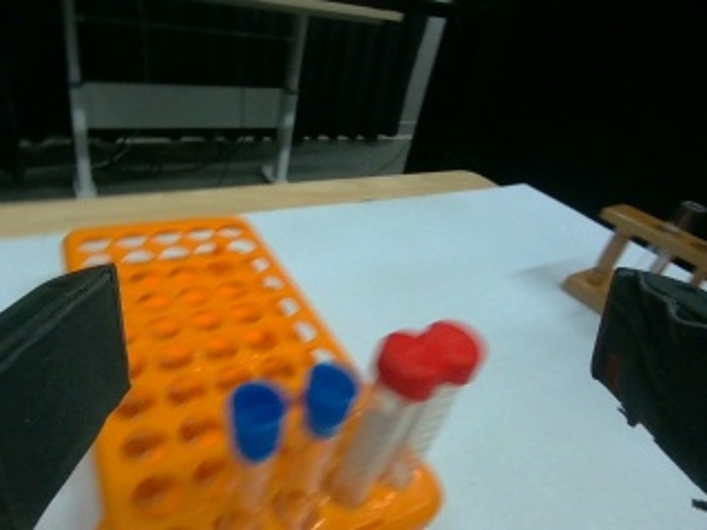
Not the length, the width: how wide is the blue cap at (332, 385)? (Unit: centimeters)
~1.3 cm
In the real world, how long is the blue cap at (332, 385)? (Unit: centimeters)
~2.0 cm
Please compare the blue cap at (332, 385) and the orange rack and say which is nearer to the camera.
The blue cap
